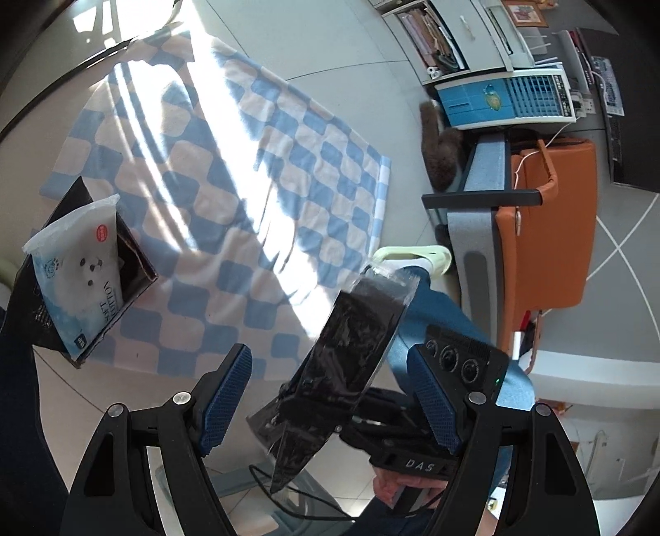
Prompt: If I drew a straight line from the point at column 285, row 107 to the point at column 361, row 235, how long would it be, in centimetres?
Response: around 34.5 centimetres

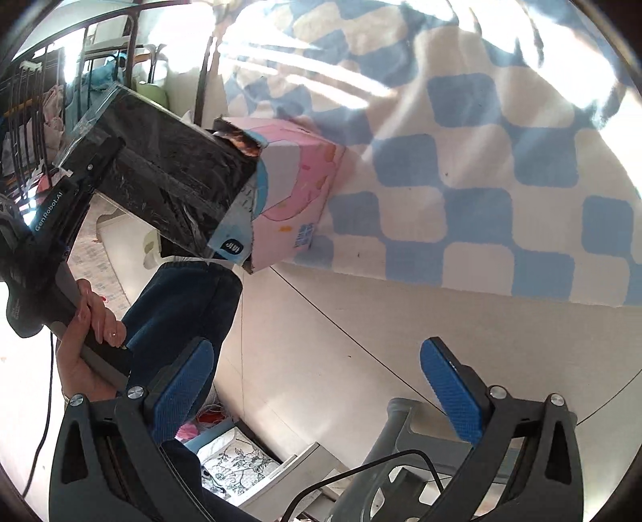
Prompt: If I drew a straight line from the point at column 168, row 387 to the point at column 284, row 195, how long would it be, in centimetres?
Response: around 19.2 centimetres

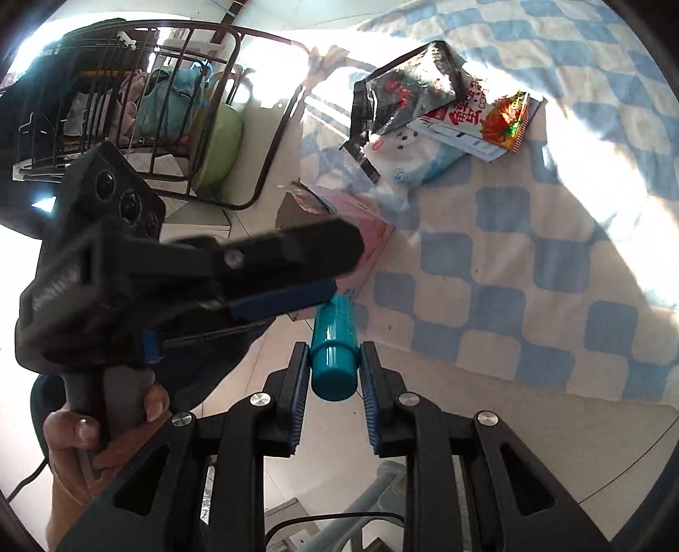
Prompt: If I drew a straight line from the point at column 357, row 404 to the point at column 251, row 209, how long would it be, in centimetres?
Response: around 51.7 centimetres

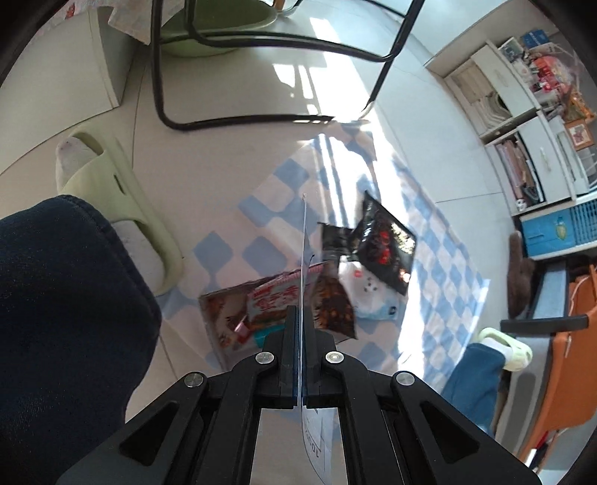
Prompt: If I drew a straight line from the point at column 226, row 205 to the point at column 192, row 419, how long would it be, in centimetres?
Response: around 29.5 centimetres

